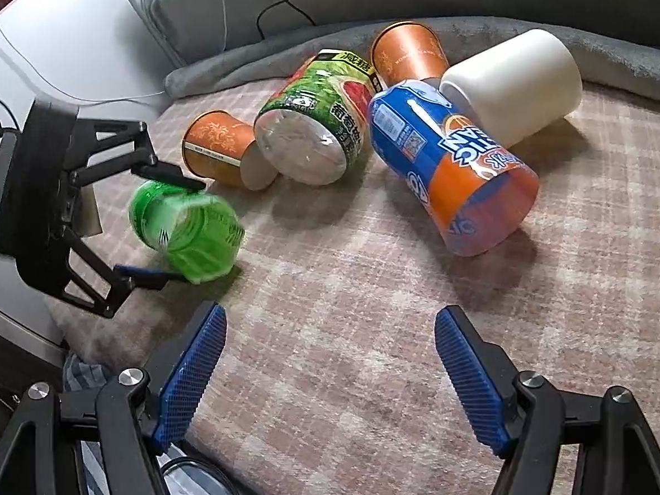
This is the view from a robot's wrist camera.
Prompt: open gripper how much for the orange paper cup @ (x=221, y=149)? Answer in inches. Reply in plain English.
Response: About 2 inches across.

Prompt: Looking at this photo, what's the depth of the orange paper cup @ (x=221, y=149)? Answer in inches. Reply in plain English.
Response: Looks like 11 inches.

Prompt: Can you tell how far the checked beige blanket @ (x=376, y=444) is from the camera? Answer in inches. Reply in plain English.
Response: Somewhere near 6 inches.

